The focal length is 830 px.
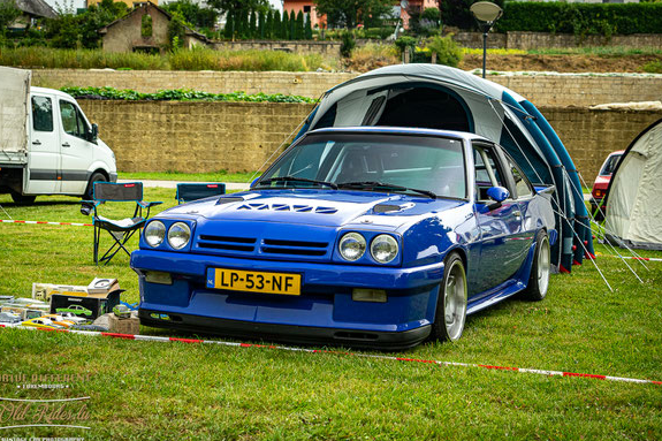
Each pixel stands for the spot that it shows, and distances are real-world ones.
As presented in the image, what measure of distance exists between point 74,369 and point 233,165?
76.4 feet

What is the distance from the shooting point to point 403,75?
9772 mm

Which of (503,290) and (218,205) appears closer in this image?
(218,205)

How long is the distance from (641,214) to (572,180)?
12.1ft

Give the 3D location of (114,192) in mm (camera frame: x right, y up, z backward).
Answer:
(-2446, 312, -9328)

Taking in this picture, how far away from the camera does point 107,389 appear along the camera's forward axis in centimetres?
406

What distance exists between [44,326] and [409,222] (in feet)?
8.05

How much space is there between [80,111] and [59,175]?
152 centimetres

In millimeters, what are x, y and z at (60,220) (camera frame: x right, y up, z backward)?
(-4442, 0, -13552)

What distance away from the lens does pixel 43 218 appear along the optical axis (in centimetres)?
1378

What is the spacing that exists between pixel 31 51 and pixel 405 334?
1469 inches

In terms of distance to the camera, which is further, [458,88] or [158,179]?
[158,179]

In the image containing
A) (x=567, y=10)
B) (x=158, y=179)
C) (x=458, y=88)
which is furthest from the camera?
(x=567, y=10)

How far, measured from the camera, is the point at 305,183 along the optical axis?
6.14m

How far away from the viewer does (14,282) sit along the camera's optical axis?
7352 mm

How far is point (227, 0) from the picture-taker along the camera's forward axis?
3064 inches

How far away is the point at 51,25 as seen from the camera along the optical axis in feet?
216

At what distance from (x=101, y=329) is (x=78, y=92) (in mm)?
27957

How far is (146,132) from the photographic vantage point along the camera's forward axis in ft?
91.1

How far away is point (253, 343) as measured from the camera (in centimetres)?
515

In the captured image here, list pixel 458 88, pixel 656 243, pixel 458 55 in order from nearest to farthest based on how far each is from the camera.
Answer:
pixel 458 88 → pixel 656 243 → pixel 458 55

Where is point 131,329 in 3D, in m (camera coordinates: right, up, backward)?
(-1.30, -0.71, -5.37)

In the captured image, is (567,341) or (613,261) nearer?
(567,341)
